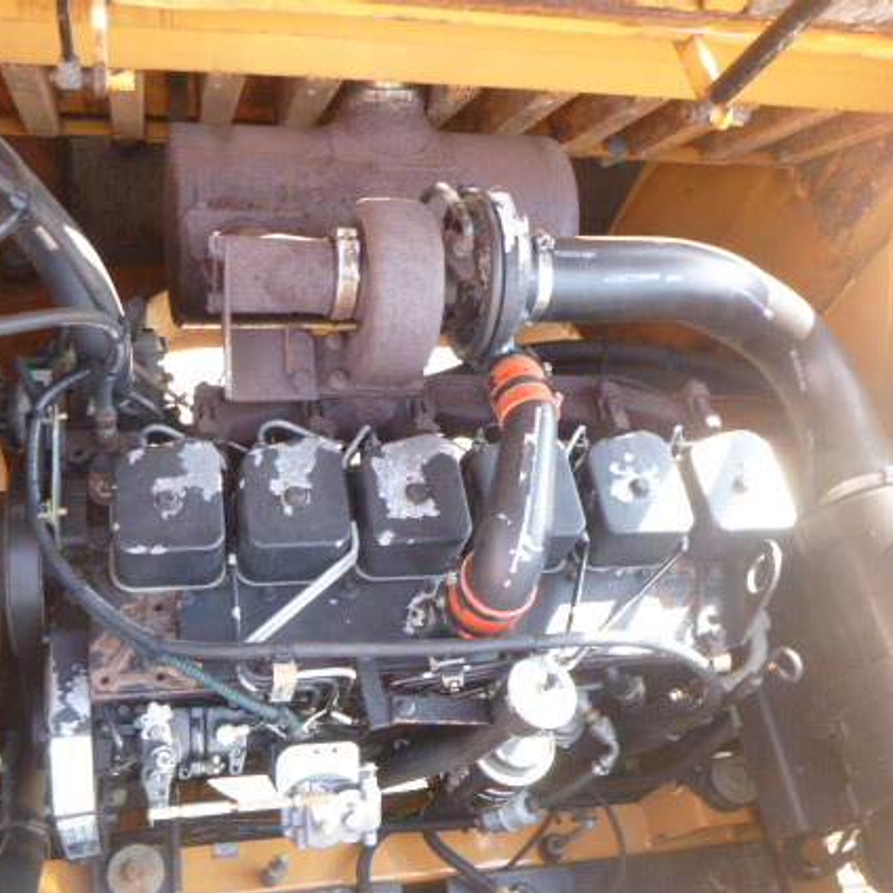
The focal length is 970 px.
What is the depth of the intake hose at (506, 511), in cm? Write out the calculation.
Endpoints: (537, 358), (483, 637)
Real size ~ 27.5 cm
Apparent size = sqrt((537 - 483)**2 + (637 - 358)**2) = 284 px
Depth = focal length * real size / apparent size = 970 * 27.5 / 284 = 93.9 cm
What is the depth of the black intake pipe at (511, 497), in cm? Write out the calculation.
Endpoints: (536, 358), (483, 636)
Real size ~ 27.5 cm
Apparent size = sqrt((536 - 483)**2 + (636 - 358)**2) = 283 px
Depth = focal length * real size / apparent size = 970 * 27.5 / 283 = 94.3 cm
